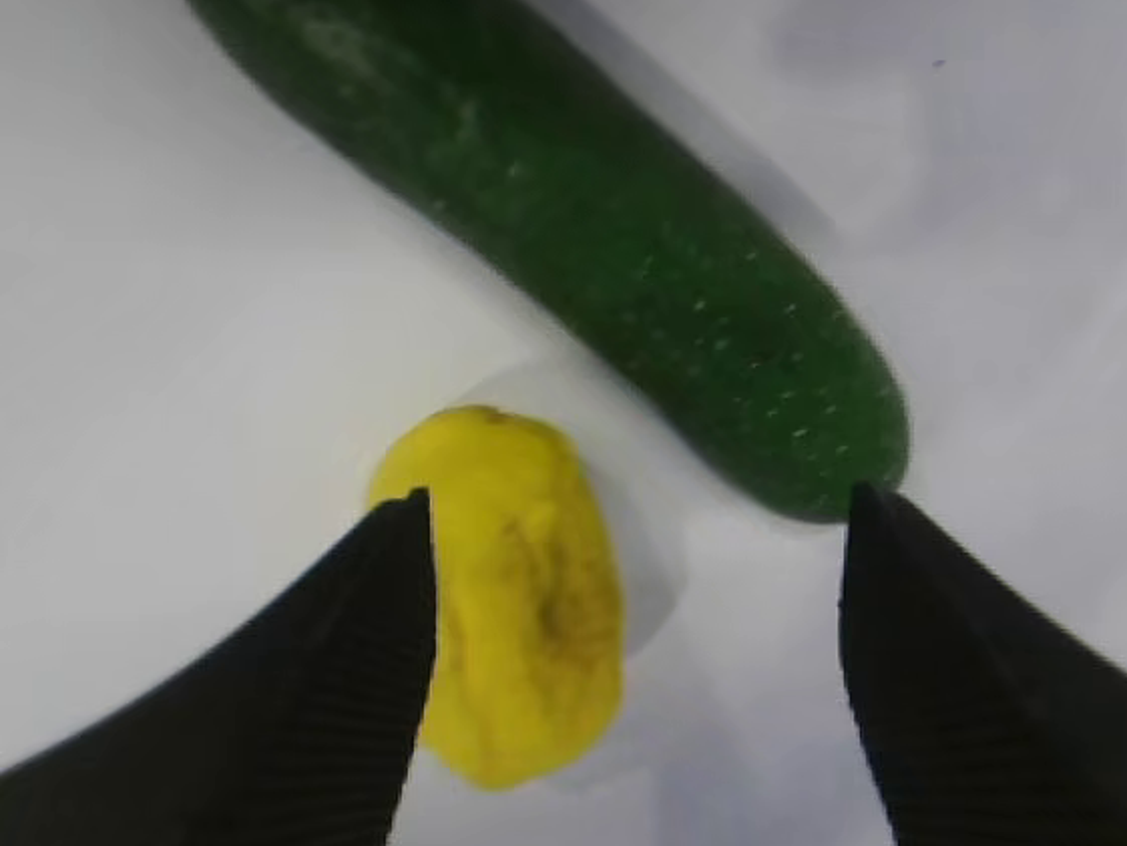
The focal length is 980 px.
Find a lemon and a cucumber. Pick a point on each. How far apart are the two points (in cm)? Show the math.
Lemon: pixel (529, 672), depth ≈ 17.0 cm
Cucumber: pixel (386, 45), depth ≈ 15.7 cm
Offset in the image plane ≈ 10.6 cm
Depth offset = 17.0 − 15.7 = 1.3 cm
Distance = √(offset in the image plane² + depth offset²) = √(10.6² + 1.3²) = 10.7 cm
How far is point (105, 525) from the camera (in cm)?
18.0
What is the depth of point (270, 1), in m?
0.155
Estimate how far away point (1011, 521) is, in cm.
25.8
